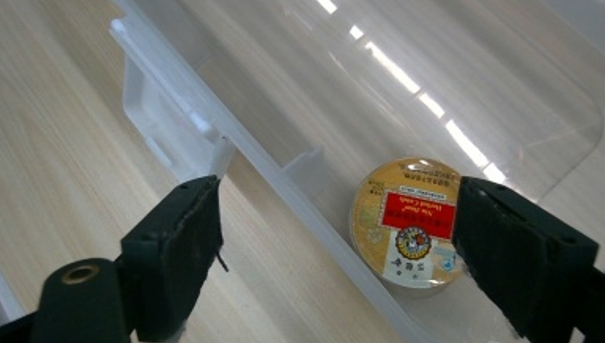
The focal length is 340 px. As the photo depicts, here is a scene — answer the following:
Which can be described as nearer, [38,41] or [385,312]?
[385,312]

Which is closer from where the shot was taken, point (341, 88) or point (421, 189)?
point (421, 189)

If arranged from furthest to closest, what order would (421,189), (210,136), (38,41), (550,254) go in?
(38,41) > (421,189) > (210,136) > (550,254)

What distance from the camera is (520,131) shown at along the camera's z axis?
0.211m

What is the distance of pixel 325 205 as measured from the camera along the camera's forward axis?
213 mm

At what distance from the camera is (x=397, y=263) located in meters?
0.175

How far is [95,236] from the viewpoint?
0.222 m

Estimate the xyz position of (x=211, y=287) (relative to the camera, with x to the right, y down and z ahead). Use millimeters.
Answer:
(-55, 71, 209)

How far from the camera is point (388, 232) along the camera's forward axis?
0.586ft

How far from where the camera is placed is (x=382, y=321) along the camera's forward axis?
197 mm

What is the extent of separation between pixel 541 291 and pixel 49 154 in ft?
0.920

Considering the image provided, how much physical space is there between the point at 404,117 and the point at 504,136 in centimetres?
6.3

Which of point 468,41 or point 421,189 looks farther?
point 468,41

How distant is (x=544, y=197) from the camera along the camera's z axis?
0.664 feet

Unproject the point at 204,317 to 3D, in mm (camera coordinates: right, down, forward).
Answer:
(-60, 88, 207)

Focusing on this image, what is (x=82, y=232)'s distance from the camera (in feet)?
0.733

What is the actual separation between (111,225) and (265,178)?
0.346 ft

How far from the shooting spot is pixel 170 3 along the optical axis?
25.0 cm

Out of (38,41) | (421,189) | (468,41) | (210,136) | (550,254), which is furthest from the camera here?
(38,41)

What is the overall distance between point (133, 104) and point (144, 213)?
0.081 m

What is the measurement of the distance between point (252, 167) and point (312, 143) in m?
0.041

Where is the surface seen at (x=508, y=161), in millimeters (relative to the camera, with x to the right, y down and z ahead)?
(127, -6, 209)

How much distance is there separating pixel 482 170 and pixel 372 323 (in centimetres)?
11.4
